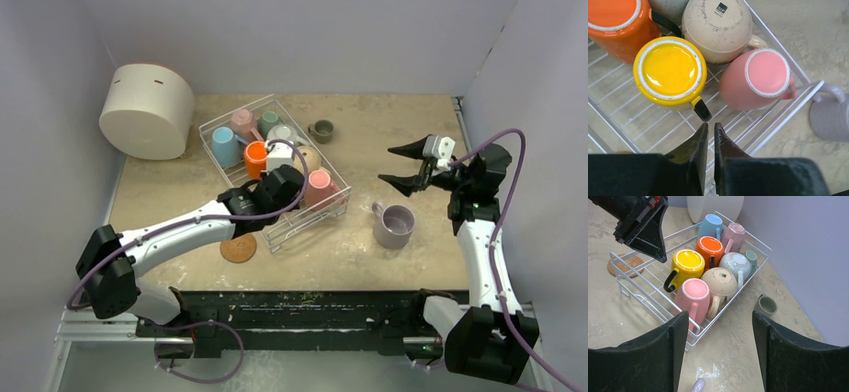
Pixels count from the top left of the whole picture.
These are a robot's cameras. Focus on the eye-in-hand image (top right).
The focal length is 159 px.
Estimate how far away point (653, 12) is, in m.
0.190
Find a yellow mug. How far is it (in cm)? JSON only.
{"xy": [670, 71], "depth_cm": 17.9}
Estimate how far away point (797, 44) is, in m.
0.366
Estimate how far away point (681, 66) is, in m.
0.181
